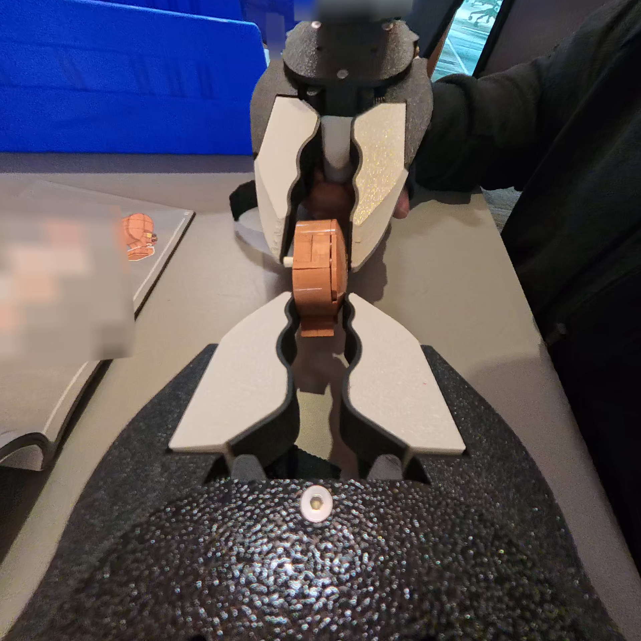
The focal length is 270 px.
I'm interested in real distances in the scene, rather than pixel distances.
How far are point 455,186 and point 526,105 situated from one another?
0.092m

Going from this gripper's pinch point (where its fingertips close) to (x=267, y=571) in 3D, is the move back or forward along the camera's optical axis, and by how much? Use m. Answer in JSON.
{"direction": "back", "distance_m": 0.102}

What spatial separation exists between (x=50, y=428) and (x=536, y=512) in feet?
0.626

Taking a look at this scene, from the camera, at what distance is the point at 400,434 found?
2.55 inches

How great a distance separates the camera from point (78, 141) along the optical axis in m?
0.239

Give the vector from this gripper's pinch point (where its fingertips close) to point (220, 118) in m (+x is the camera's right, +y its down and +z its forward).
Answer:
(-0.092, -0.176, 0.106)

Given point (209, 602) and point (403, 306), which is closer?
point (209, 602)

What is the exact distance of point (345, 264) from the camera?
0.433ft

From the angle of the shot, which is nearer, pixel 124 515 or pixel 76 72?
pixel 124 515

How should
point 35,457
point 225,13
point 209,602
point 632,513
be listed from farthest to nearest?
point 225,13 → point 632,513 → point 35,457 → point 209,602

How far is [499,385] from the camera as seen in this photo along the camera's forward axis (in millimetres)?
192

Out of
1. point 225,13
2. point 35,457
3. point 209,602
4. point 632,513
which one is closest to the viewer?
point 209,602

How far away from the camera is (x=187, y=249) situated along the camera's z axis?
0.211 m

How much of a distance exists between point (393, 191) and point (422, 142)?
17.6 centimetres

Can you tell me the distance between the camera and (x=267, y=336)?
0.096 metres

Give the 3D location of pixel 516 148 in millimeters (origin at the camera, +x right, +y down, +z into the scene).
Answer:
(209, -183, 287)

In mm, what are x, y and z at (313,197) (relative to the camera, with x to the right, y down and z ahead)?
(-5, -89, 195)

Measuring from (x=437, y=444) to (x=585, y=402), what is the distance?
19.5 cm

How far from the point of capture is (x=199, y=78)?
0.218 meters

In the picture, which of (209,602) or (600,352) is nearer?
(209,602)

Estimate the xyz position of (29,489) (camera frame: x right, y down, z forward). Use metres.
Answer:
(-0.135, 0.078, 0.124)

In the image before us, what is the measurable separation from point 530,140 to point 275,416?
0.386 metres

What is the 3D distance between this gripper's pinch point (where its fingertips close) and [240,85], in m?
0.218

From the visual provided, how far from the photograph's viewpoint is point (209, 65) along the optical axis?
0.213 metres

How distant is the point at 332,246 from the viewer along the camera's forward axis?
0.384 ft

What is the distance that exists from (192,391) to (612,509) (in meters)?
0.245

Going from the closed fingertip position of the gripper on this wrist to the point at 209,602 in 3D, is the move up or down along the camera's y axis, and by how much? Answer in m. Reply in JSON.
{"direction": "down", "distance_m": 0.051}
